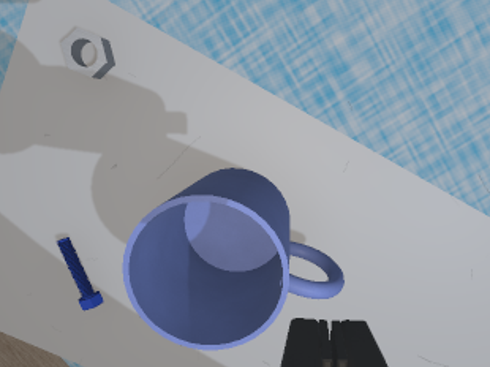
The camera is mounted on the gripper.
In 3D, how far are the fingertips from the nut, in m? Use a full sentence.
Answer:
Measured from the fingertips, the nut is 0.269 m away.
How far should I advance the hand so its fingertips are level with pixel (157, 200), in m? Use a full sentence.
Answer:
Along where the gripper points, the separation between its tips and pixel (157, 200) is 0.208 m.
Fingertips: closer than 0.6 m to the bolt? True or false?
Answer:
true
